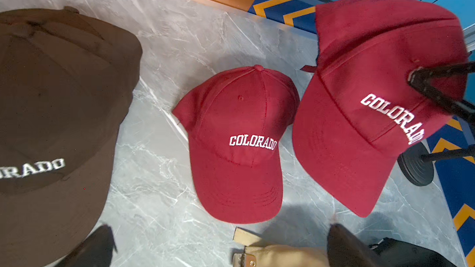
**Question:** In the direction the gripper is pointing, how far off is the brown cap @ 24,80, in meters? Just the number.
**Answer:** 0.11

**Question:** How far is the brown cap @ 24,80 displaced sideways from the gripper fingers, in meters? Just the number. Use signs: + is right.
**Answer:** -0.16

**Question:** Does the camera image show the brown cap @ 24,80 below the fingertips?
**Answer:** no

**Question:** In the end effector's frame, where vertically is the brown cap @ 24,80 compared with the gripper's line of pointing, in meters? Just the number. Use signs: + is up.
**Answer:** 0.03

